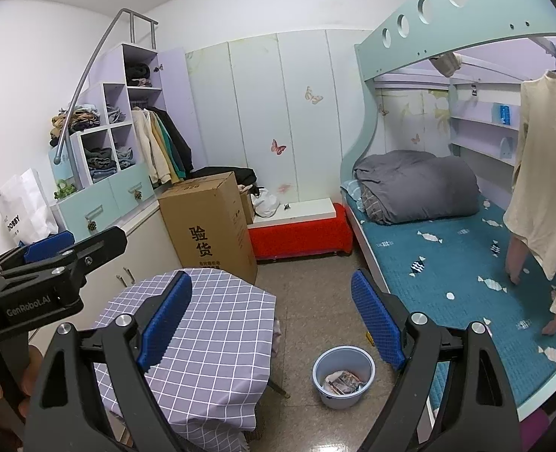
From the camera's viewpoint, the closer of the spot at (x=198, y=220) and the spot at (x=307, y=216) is the spot at (x=198, y=220).
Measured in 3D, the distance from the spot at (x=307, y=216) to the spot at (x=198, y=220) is 0.80 meters.
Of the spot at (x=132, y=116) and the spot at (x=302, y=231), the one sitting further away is the spot at (x=302, y=231).
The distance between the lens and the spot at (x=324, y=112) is 1.66 meters.
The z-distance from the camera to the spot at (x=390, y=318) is 0.08 meters.
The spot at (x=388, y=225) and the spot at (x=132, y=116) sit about 1.82 meters from each other.
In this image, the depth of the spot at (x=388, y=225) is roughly 1.33 meters.
